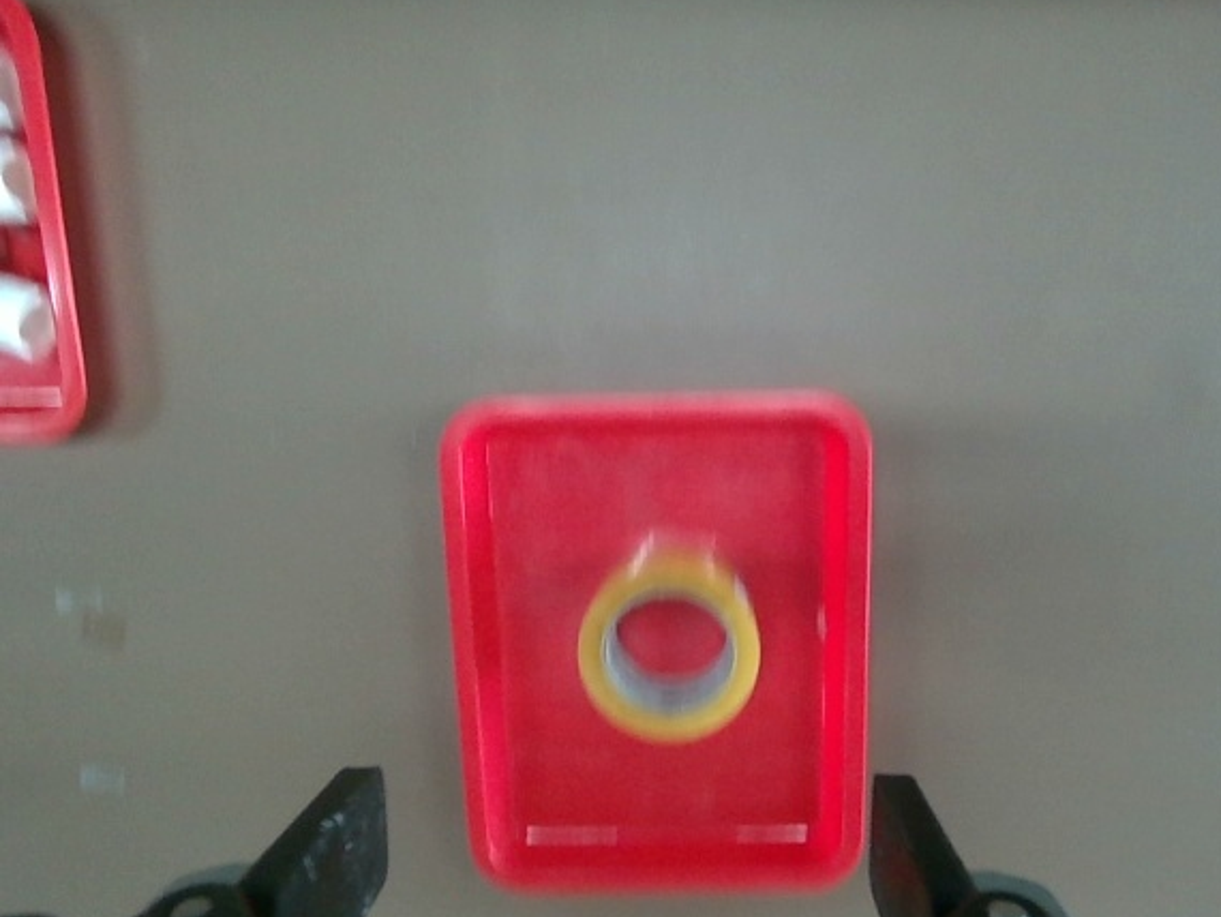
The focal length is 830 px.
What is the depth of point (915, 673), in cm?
55.9
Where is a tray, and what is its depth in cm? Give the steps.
Pixel: (495, 620)
Opposite edges: (654, 396), (659, 889)
Size in pixels = √((659 − 654)² + (889 − 396)²) = 493 px
Real size ≈ 33.3 cm
Depth = focal length × real size / size in pixels = 830 × 33.3 / 493 = 56.1 cm
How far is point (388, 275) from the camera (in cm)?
51.8
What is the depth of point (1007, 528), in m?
0.539
